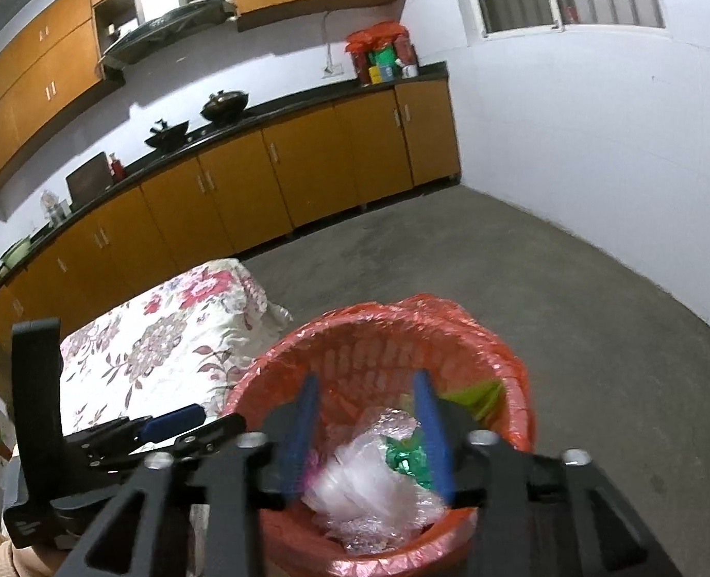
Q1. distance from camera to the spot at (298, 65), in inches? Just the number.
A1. 71.3

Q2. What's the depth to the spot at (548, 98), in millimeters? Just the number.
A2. 1030

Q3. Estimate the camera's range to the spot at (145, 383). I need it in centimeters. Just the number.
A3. 35.4

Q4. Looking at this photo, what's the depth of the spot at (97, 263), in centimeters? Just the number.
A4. 149.2

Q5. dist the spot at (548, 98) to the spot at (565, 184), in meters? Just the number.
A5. 0.411

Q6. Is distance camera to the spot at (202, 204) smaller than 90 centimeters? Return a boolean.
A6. false

